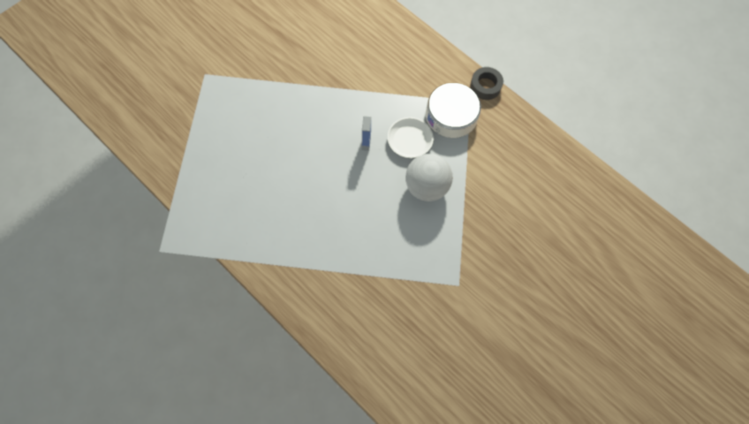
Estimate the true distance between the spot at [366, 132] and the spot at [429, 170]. 11.3 centimetres.
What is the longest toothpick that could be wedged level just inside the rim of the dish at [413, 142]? 6.8 centimetres.
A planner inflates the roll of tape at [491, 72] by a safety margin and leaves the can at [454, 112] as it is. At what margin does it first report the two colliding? 1.4 centimetres.
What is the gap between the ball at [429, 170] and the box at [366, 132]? 7.3 centimetres.
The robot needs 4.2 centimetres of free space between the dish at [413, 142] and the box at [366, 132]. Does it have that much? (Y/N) N.
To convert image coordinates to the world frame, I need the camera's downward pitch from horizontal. 69°.
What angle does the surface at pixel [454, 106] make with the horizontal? 0°.
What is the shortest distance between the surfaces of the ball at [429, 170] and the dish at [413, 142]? 1.8 centimetres.
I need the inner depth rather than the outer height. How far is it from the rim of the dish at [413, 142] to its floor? 1.1 centimetres.
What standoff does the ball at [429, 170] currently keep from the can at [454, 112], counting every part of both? 5.6 centimetres.
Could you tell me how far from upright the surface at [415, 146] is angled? 90°.
